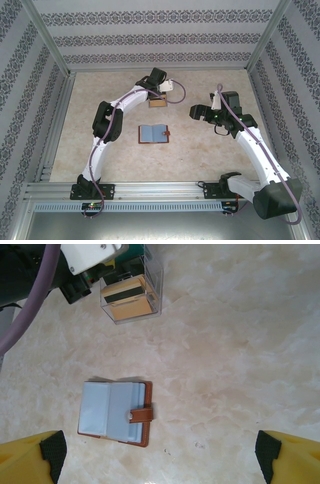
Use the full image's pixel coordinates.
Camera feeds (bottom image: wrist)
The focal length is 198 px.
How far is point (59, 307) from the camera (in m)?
0.52
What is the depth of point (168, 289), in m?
0.35
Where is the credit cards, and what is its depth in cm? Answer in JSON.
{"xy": [125, 294], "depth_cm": 33.3}
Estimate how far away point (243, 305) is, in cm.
27.8
